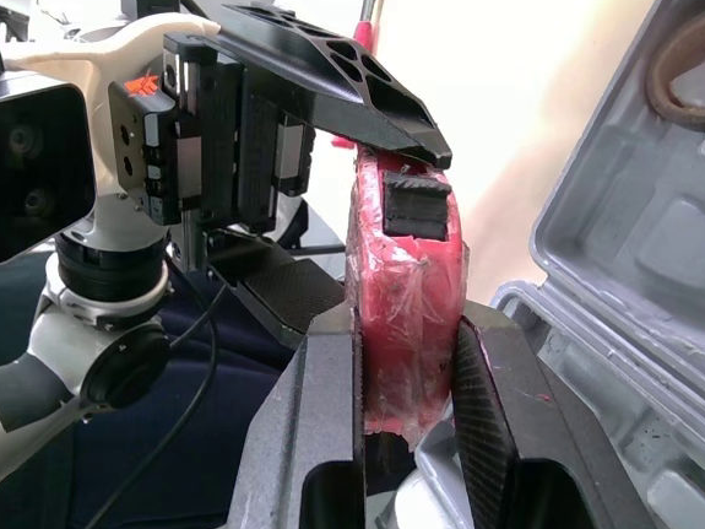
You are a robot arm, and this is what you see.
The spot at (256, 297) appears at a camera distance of 15.9 centimetres.
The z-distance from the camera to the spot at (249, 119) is 14.2 centimetres.
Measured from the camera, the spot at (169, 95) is 13.4 centimetres away.
